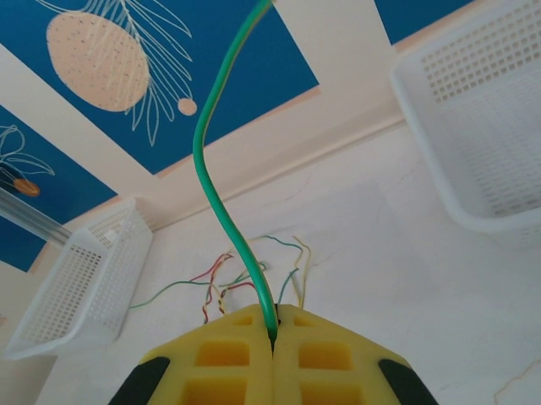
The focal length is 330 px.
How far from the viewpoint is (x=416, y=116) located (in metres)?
0.421

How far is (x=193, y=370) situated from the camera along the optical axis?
0.061 metres

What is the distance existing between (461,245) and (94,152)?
699 mm

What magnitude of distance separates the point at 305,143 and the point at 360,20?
23.5 cm

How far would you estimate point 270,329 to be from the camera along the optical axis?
0.076m

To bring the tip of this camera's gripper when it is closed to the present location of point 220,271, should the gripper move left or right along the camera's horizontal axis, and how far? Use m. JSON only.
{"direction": "left", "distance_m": 0.091}

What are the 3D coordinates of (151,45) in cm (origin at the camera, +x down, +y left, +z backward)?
(-25.4, 18.9, -53.3)

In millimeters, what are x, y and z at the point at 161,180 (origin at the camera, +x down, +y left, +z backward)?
(-51, 245, -755)

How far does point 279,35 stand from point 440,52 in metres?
0.244

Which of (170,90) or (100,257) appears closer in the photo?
(170,90)

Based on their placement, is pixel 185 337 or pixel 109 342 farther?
pixel 109 342

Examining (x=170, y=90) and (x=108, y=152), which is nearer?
(x=170, y=90)

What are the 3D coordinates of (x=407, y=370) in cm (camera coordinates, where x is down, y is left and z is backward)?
(3.1, -2.6, -6.1)

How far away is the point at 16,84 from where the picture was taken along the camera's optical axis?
1.969 feet

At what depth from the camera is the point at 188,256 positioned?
2.287 ft

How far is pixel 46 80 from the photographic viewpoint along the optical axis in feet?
1.937

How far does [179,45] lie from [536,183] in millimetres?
530

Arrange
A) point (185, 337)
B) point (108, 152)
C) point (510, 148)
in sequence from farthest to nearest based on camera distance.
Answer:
1. point (108, 152)
2. point (510, 148)
3. point (185, 337)

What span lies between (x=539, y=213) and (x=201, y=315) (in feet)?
1.593

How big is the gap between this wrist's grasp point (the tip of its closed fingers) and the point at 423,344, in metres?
0.325

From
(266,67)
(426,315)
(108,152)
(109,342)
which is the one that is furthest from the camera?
(108,152)

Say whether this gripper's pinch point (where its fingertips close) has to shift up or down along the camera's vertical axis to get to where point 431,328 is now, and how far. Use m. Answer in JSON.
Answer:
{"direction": "down", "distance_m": 0.102}

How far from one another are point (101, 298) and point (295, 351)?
0.661 metres

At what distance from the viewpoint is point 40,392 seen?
69.5 centimetres

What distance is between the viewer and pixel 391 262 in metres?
0.428

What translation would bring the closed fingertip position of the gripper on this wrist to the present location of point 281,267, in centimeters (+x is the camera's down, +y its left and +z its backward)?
(7.1, -1.8, -43.7)

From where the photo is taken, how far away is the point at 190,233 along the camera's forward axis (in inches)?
29.54
